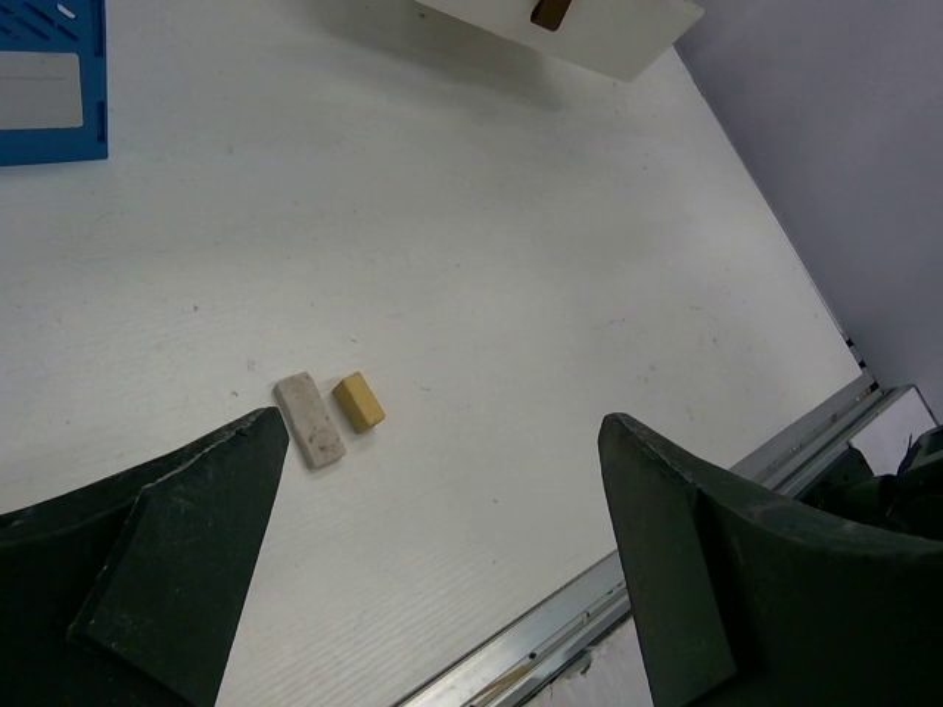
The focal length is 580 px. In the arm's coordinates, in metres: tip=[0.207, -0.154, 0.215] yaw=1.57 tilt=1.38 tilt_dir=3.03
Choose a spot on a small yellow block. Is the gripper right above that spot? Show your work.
Small yellow block: pixel (361, 408)
Where the gripper would land: (269, 536)
Error right in the image: about 0.037 m
Error up in the image: about 0.072 m
Image right, in the arm's axes = (cos(yaw), sin(yaw)) = (cos(1.57), sin(1.57)) = (0.001, 1.000)
Image up, in the arm's axes = (-sin(yaw), cos(yaw)) = (-1.000, 0.001)
Move = error right * image right + error up * image up = 0.037 * (0.001, 1.000) + 0.072 * (-1.000, 0.001) = (-0.072, 0.037) m
Target = tip + move = (0.207, -0.154) + (-0.072, 0.037) = (0.135, -0.117) m
Length of the move = sqrt((-0.072)^2 + 0.037^2) = 0.081 m
Lined up (within 0.02 m)? 0.081 >= 0.02, so no
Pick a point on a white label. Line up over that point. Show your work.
White label: pixel (40, 87)
Where the gripper would land: (269, 536)
Error right in the image: about -0.152 m
Error up in the image: about 0.190 m
Image right, in the arm's axes = (cos(yaw), sin(yaw)) = (cos(1.57), sin(1.57)) = (0.001, 1.000)
Image up, in the arm's axes = (-sin(yaw), cos(yaw)) = (-1.000, 0.001)
Move = error right * image right + error up * image up = -0.152 * (0.001, 1.000) + 0.190 * (-1.000, 0.001) = (-0.190, -0.152) m
Target = tip + move = (0.207, -0.154) + (-0.190, -0.152) = (0.017, -0.306) m
Length of the move = sqrt((-0.190)^2 + (-0.152)^2) = 0.243 m
Lined up to begin with (within 0.02 m)? 0.243 >= 0.02, so no
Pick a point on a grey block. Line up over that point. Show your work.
Grey block: pixel (302, 405)
Where the gripper would land: (269, 536)
Error right in the image: about 0.005 m
Error up in the image: about 0.071 m
Image right, in the arm's axes = (cos(yaw), sin(yaw)) = (cos(1.57), sin(1.57)) = (0.001, 1.000)
Image up, in the arm's axes = (-sin(yaw), cos(yaw)) = (-1.000, 0.001)
Move = error right * image right + error up * image up = 0.005 * (0.001, 1.000) + 0.071 * (-1.000, 0.001) = (-0.071, 0.005) m
Target = tip + move = (0.207, -0.154) + (-0.071, 0.005) = (0.136, -0.149) m
Length of the move = sqrt((-0.071)^2 + 0.005^2) = 0.071 m
Lined up to begin with (within 0.02 m)? 0.071 >= 0.02, so no
